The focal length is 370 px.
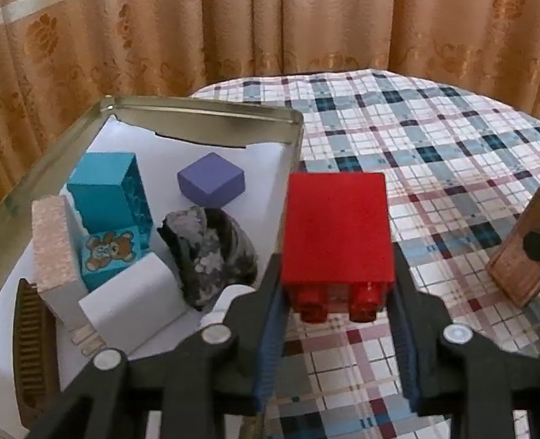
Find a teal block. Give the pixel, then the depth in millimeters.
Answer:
[111,197], 205 millimeters

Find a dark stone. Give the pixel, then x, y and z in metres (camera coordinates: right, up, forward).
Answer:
(207, 251), at (-0.035, -0.018, 0.203)

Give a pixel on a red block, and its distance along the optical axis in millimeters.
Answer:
[337,236], 104 millimeters

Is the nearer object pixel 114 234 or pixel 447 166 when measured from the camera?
pixel 114 234

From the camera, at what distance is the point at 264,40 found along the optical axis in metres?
0.56

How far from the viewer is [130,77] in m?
0.57

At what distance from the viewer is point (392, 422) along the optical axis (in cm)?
16.6

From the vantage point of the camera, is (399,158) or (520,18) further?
(520,18)

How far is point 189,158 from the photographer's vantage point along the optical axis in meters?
0.32

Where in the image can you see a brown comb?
(33,339)

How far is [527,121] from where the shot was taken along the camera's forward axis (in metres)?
0.34

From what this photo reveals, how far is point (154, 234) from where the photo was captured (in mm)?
256

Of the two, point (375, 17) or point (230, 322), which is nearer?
point (230, 322)

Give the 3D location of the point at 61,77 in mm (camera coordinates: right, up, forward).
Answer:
(-423, 254, 599)

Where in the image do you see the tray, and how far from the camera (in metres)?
(204,116), 0.315 metres

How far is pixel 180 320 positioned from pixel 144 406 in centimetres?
13.1

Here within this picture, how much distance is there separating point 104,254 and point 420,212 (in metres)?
0.23

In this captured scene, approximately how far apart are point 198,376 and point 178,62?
63.3cm

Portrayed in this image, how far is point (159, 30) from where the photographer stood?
0.58 m

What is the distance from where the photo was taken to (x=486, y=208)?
0.27 metres

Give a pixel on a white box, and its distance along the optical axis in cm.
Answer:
(132, 302), 17.4 cm

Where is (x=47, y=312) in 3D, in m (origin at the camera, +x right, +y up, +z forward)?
(-0.138, -0.060, 0.191)

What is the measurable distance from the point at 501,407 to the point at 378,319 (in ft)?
0.54
